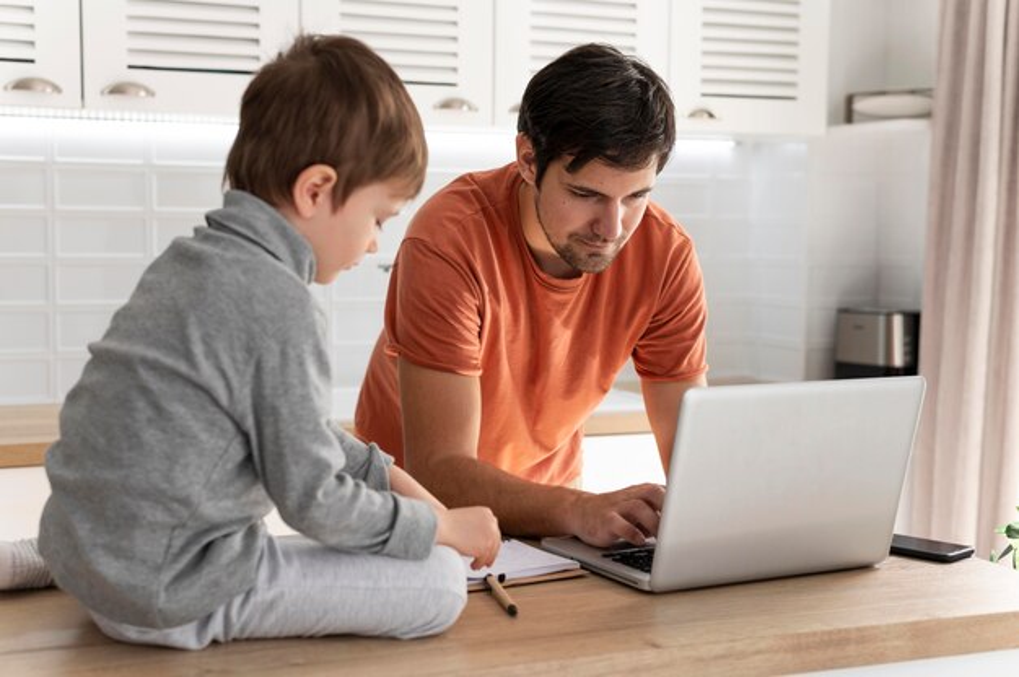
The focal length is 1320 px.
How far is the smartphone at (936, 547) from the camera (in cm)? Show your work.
Edge pixels: (891, 543), (971, 556)
Real size across the line of sight ≈ 10.3 cm
Size in pixels = √((971 − 891)² + (556 − 543)²) = 81 px
Depth = focal length × real size / size in pixels = 1320 × 10.3 / 81 = 167.9 cm
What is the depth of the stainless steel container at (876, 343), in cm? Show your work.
Edge pixels: (833, 343), (919, 343)
Real size across the line of sight ≈ 25.5 cm
Size in pixels = 919 − 833 = 86 px
Depth = focal length × real size / size in pixels = 1320 × 25.5 / 86 = 391.4 cm
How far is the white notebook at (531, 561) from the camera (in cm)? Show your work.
Edge pixels: (467, 574), (579, 564)
Real size across the line of sight ≈ 13.1 cm
Size in pixels = √((579 − 467)² + (574 − 564)²) = 112 px
Depth = focal length × real size / size in pixels = 1320 × 13.1 / 112 = 154.4 cm
